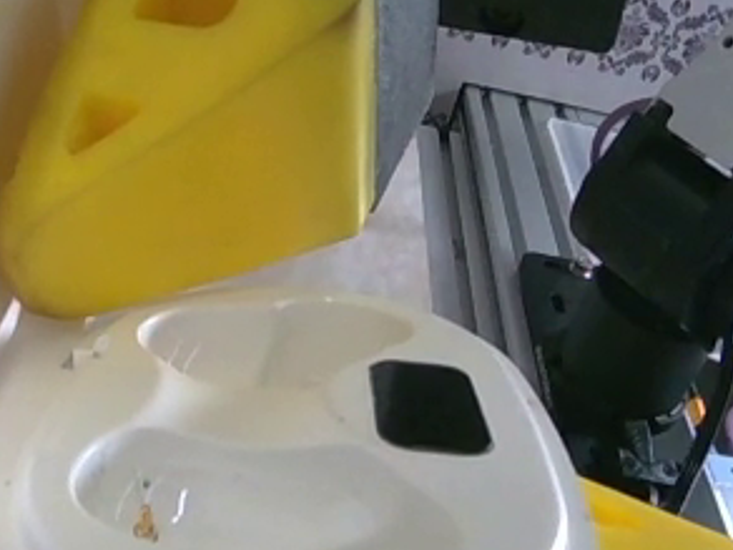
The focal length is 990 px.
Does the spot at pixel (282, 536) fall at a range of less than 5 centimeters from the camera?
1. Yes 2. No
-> 2
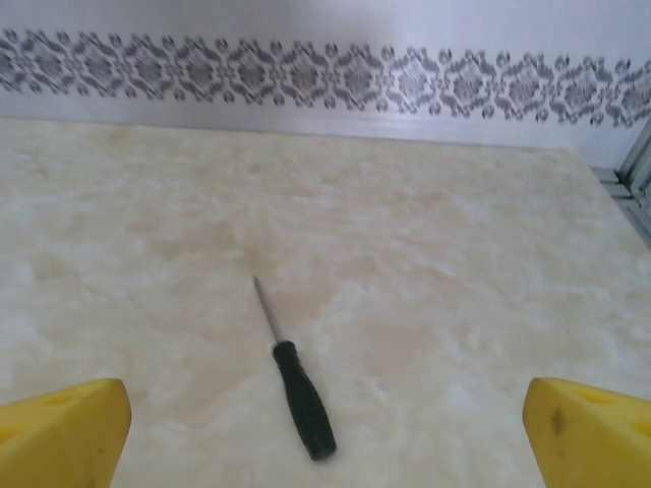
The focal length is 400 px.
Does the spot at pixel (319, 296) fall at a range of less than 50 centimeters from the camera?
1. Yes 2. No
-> 1
